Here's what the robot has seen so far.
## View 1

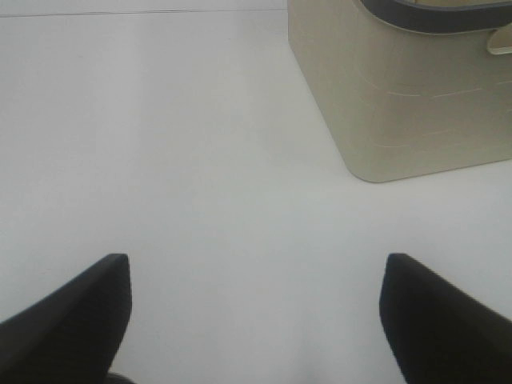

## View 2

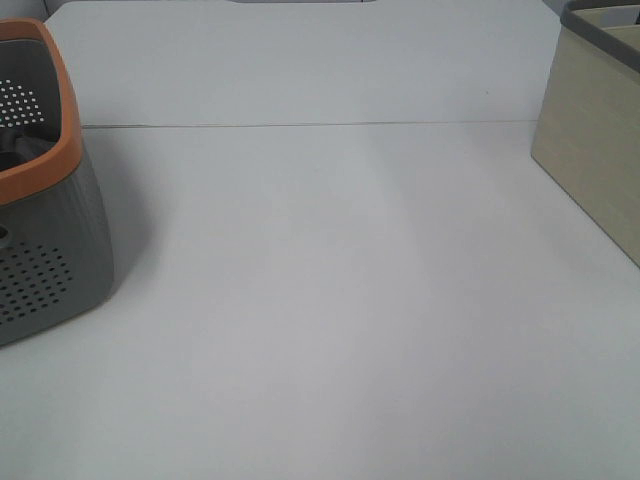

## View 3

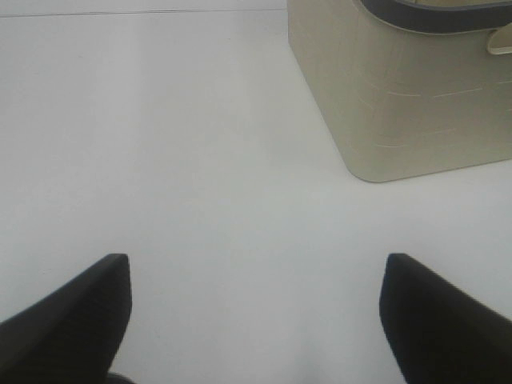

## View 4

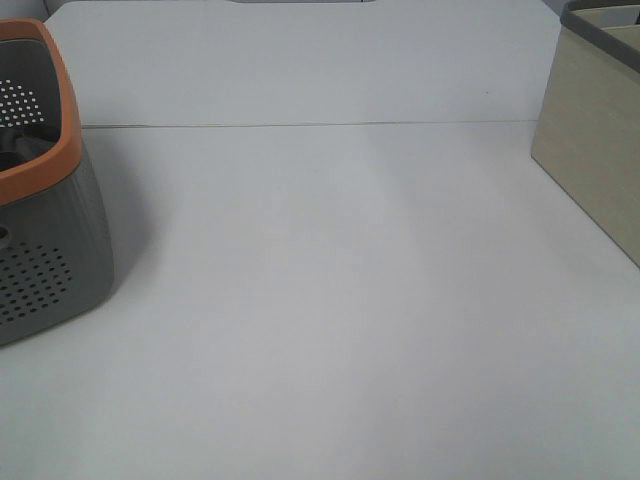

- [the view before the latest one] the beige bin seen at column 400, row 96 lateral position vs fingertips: 12.7 centimetres right
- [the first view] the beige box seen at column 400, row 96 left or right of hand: right
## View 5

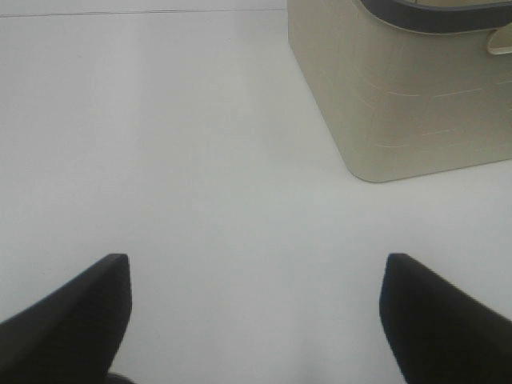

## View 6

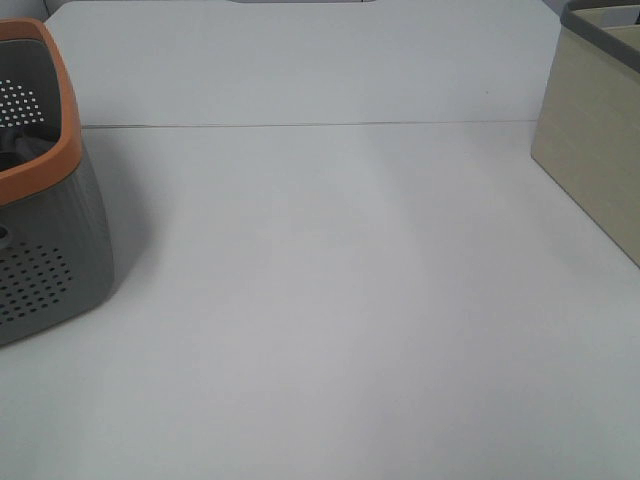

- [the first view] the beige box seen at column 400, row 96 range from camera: 34.0 centimetres
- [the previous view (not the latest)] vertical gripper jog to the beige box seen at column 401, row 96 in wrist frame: 1.6 centimetres up
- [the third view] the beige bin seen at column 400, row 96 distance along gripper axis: 23.9 centimetres
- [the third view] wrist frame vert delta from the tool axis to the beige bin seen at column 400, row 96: 1.6 centimetres up
